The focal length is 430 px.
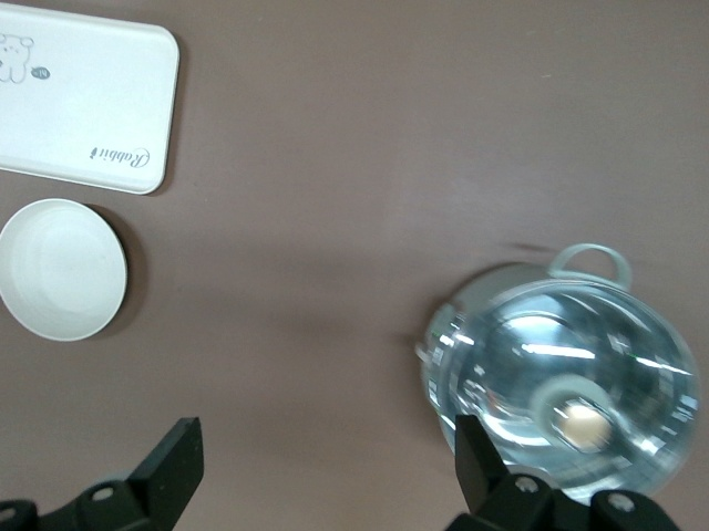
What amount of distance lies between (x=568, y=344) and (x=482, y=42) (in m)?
0.372

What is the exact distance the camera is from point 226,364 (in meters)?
0.598

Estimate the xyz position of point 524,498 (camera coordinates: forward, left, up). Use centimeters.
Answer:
(9.8, -3.9, -5.3)

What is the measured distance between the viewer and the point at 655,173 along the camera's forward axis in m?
0.509

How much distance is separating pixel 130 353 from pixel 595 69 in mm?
718

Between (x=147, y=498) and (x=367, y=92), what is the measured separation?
515 mm

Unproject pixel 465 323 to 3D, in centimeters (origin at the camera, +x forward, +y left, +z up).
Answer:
(43.9, -11.1, -5.8)

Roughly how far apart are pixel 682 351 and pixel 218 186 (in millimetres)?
558

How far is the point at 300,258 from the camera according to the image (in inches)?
22.46

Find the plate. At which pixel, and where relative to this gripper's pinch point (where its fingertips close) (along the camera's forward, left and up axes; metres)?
(61, 270), offset (0.446, 0.414, 0.055)

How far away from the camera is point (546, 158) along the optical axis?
522 mm

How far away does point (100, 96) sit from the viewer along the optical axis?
576mm

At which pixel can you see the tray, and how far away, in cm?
(83,106), 58.1 cm

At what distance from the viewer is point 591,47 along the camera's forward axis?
502 millimetres

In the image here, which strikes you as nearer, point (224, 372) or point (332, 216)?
point (332, 216)

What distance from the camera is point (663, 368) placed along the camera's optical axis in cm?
42.4

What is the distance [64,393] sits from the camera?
635mm

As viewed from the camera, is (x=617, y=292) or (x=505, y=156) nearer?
(x=617, y=292)
